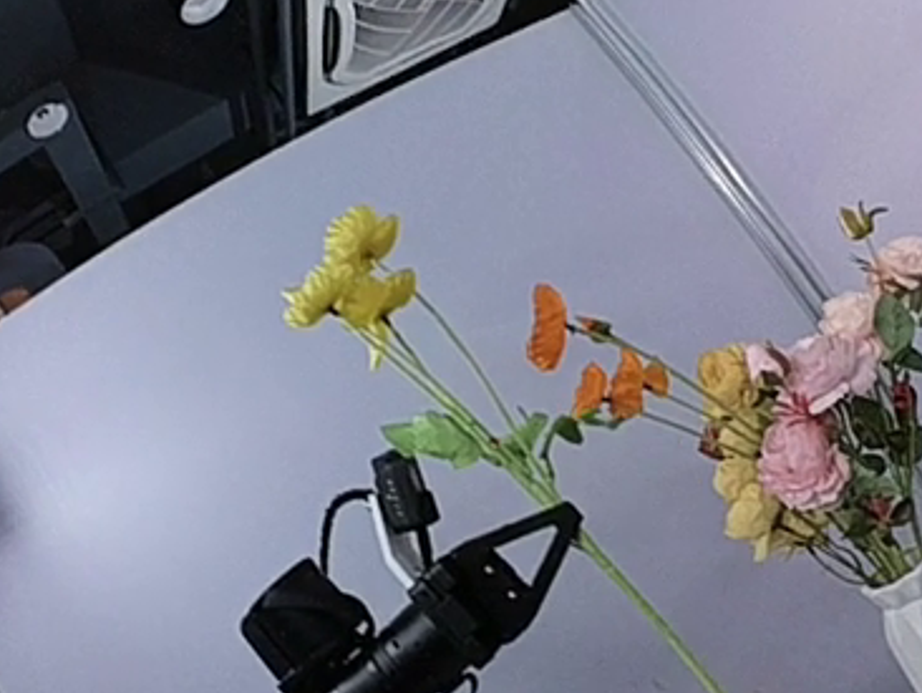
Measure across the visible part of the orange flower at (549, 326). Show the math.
True size ≈ 5.8 cm
Opposite edges: (543, 371), (554, 291)
Size in pixels = √((554 − 543)² + (371 − 291)²) = 81 px
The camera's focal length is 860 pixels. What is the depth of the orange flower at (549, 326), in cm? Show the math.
Depth = focal length × true size / size in pixels = 860 × 5.8 / 81 = 61.6 cm
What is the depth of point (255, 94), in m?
2.913
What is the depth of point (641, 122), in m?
1.021
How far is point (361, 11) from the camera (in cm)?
253.3
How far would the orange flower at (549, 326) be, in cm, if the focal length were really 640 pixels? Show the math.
Depth = focal length × true size / size in pixels = 640 × 5.8 / 81 = 45.8 cm
